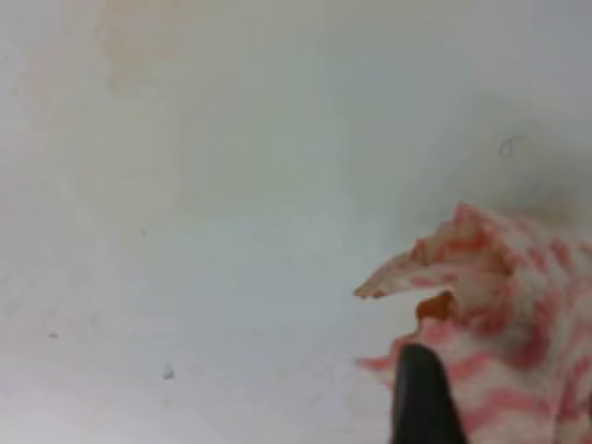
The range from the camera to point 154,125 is 32.8 cm.
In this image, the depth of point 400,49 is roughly 29.0 cm.
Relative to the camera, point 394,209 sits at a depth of 27.7 cm.
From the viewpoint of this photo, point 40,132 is 35.2 cm away.
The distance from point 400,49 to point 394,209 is 8.4 cm.
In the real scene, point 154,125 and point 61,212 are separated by 7.7 cm, point to point.
